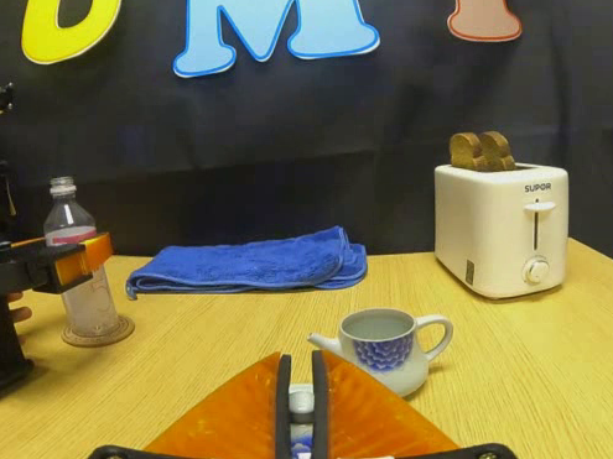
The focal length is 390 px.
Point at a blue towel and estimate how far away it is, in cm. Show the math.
Location: (302, 262)
Endpoints: (140, 267), (364, 255)
Size in pixels = √((364 - 140)² + (267 - 255)²) = 224 px
Actual size ≈ 34.2 cm
Distance = focal length × actual size / size in pixels = 390 × 34.2 / 224 = 59.5 cm
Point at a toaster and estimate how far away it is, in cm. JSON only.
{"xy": [500, 209], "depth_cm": 38.5}
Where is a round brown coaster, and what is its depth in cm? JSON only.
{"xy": [126, 324], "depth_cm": 41.5}
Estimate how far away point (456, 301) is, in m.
0.427
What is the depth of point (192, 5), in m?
0.626
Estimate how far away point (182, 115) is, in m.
0.648
